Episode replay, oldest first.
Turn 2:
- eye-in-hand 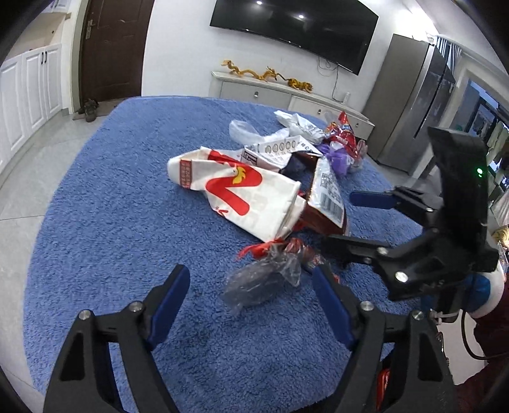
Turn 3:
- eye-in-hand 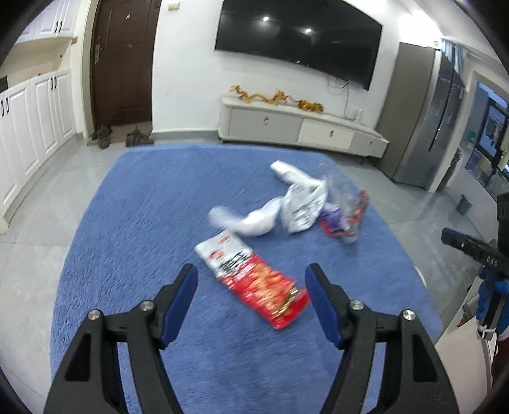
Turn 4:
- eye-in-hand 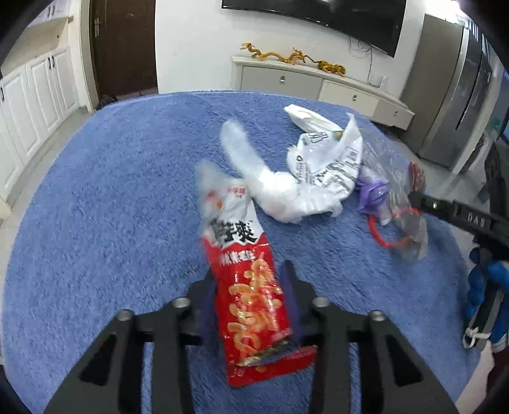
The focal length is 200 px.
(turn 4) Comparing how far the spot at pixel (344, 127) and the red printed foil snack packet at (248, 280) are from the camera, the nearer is the red printed foil snack packet at (248, 280).
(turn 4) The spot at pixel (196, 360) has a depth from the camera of 9 centimeters.
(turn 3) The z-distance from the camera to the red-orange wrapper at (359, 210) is 33 centimeters.
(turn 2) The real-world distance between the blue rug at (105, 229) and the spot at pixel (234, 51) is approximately 171 centimeters.
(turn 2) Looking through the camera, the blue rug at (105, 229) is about 14 centimeters away.
